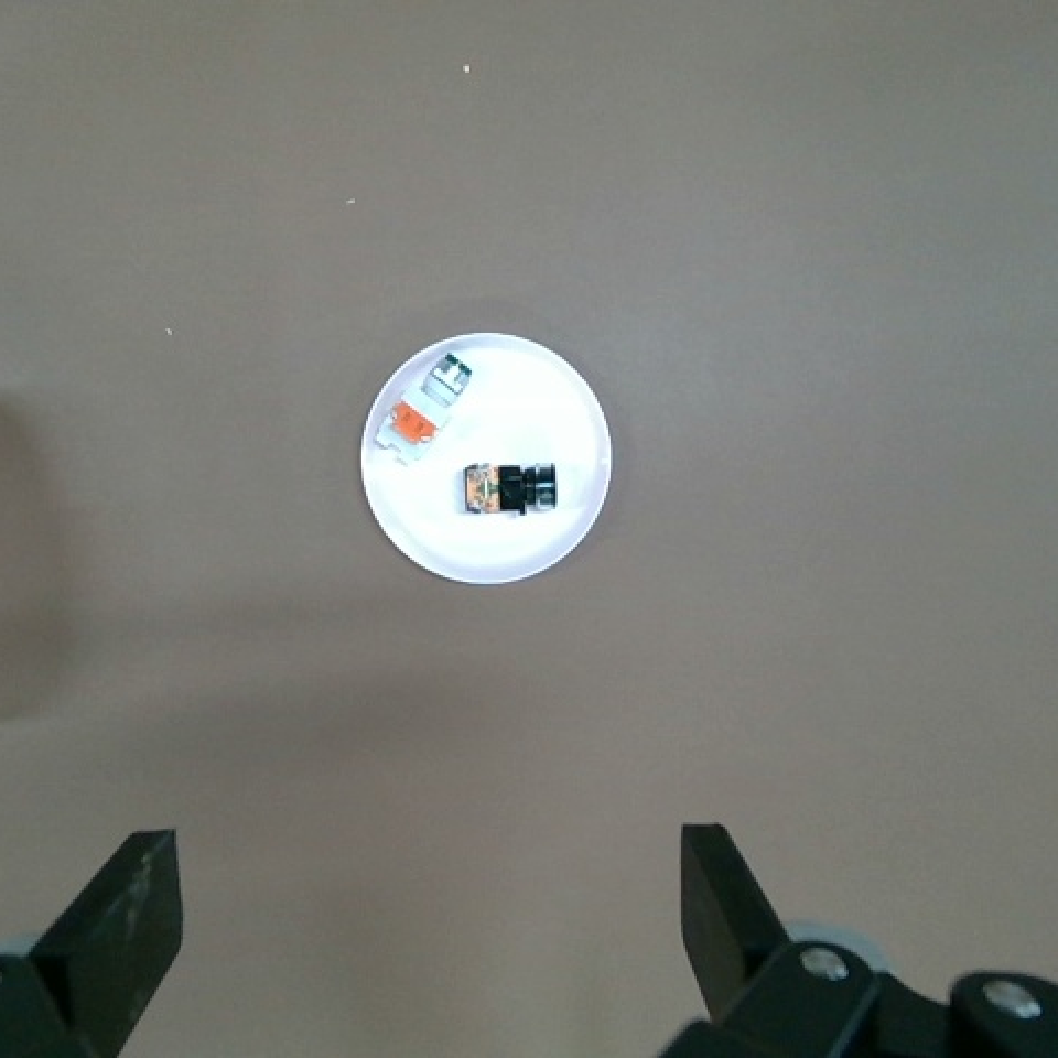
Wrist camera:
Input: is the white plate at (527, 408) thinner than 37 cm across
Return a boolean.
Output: True
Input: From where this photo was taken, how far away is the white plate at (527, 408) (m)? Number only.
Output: 0.637
